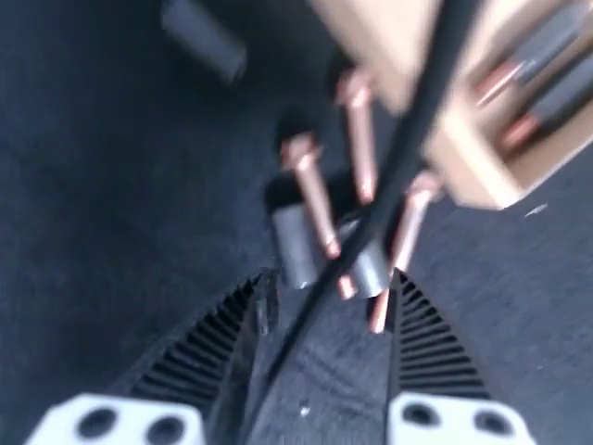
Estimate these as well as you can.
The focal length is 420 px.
How much distance separates the camera from the box at x=463, y=147? Report lengths in cm. 17.0cm
need distance point x=194, y=52 to the box at x=463, y=147
Report lengths in cm. 12.6cm
Please determine how far apart point x=24, y=416 and point x=114, y=119 are. Report lengths in cm. 14.2cm
Checking: how far is point x=560, y=214 from point x=148, y=412? Report lengths in cm. 21.0cm
Need depth of point x=24, y=416 from the camera. Report lengths in cm. 18.9cm
I want to know how far point x=559, y=313 is from the camera. Report lengths in cm. 21.2cm
